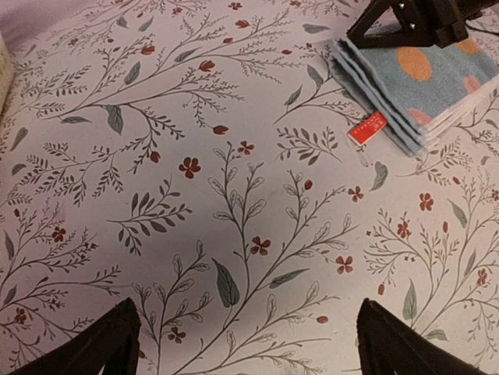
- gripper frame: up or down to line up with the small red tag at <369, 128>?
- up
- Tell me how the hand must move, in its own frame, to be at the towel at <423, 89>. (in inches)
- right 6.8 inches; up 3.2 inches; forward 6.7 inches
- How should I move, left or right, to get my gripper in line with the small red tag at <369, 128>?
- right
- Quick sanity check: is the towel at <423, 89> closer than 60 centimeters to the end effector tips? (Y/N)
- Y
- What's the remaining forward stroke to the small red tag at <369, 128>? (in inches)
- 5.8 inches
